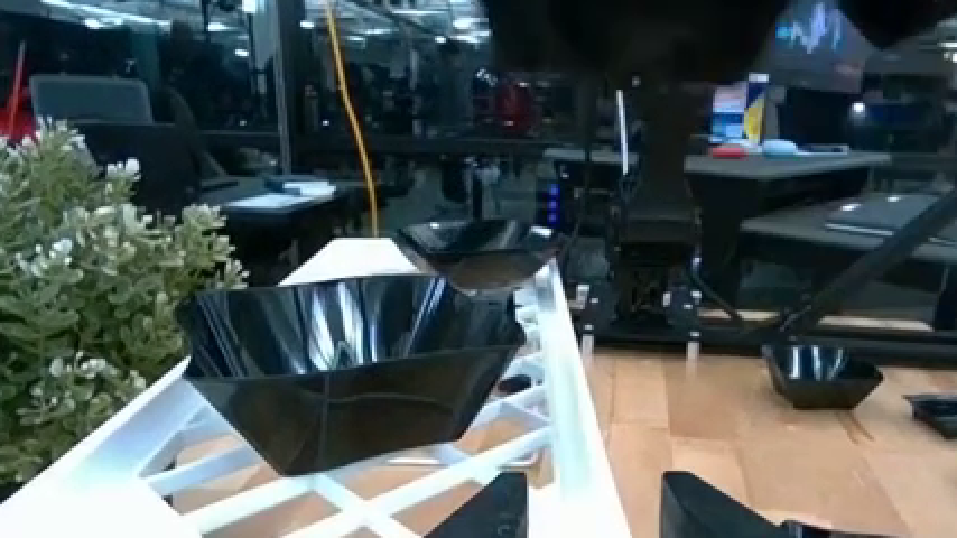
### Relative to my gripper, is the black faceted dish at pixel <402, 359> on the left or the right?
For alignment with the black faceted dish at pixel <402, 359>, the direction of travel is left.

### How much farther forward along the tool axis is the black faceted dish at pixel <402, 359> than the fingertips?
Along the gripper's pointing direction, the black faceted dish at pixel <402, 359> lies ahead of the fingertips by 8.5 centimeters.

